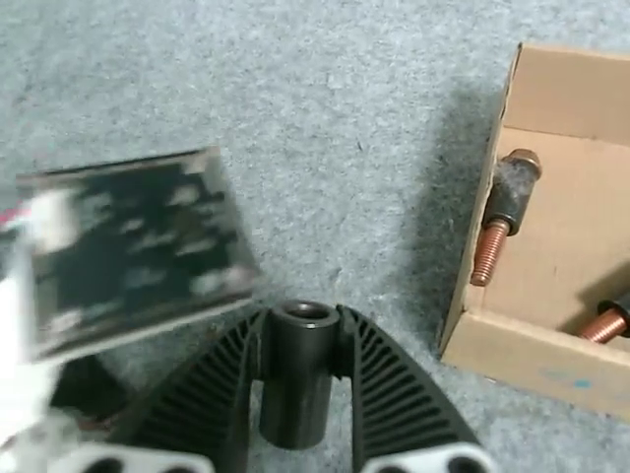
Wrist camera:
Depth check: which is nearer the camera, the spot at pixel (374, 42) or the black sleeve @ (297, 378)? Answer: The black sleeve @ (297, 378)
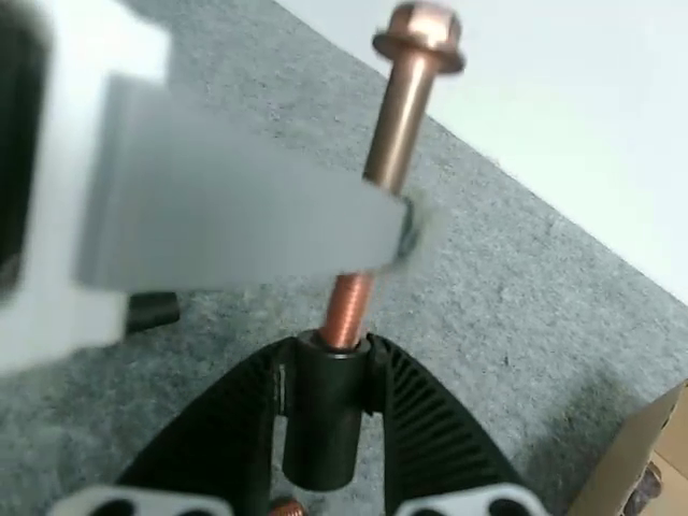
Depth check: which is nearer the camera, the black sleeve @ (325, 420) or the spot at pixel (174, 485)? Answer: The spot at pixel (174, 485)
